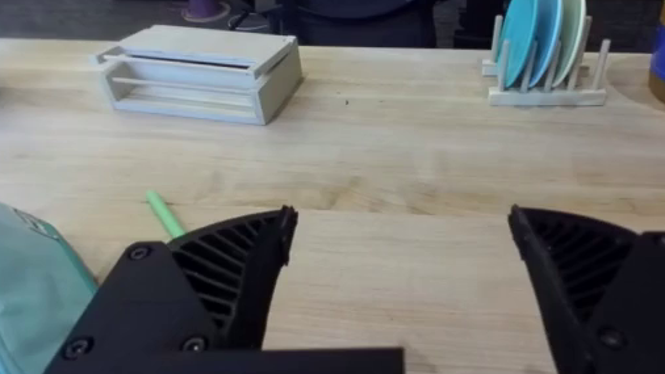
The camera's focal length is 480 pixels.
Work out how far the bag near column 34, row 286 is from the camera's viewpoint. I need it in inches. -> Somewhere near 10.6 in.
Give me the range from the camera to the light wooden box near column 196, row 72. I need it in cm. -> Depth: 51.0 cm.
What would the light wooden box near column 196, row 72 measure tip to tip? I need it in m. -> 0.211 m or so.
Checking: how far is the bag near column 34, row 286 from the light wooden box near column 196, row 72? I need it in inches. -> Just about 11.6 in.
